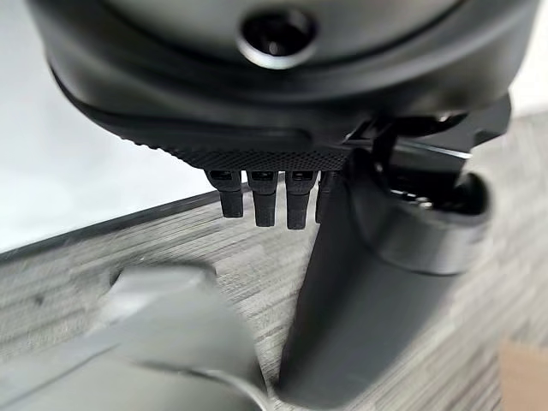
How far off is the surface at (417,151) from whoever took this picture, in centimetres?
About 5.4 centimetres from the camera.

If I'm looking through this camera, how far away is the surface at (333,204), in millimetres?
Its depth is about 61 millimetres.

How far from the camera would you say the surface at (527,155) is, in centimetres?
Estimated at 114.0 centimetres.

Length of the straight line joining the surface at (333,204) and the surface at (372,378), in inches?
It comes to 2.0 inches.

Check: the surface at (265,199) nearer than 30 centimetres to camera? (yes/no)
Yes.

